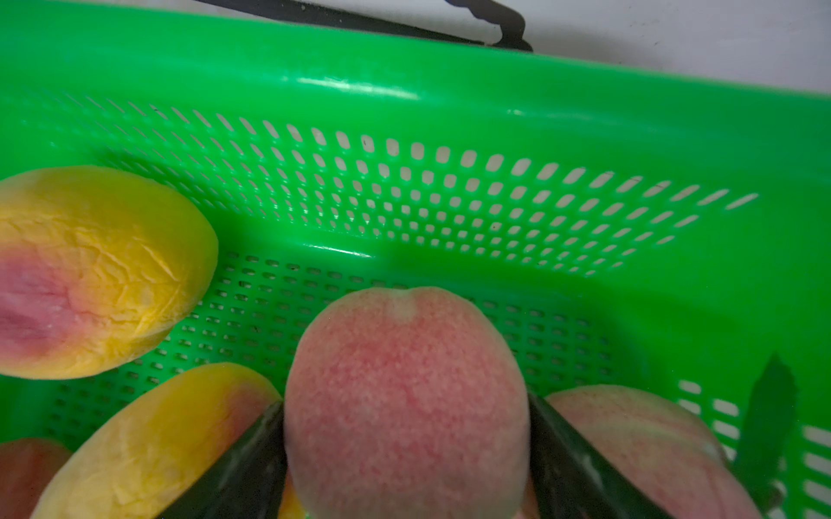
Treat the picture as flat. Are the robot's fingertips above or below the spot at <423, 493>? The robot's fingertips appear above the spot at <423, 493> in the picture.
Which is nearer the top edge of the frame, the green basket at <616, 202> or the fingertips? The green basket at <616, 202> is closer to the top edge than the fingertips.
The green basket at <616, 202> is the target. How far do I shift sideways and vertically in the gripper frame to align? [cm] Shift 6.6 centimetres to the right and 6.0 centimetres up.
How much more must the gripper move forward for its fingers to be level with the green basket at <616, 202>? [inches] Approximately 1.1 inches.
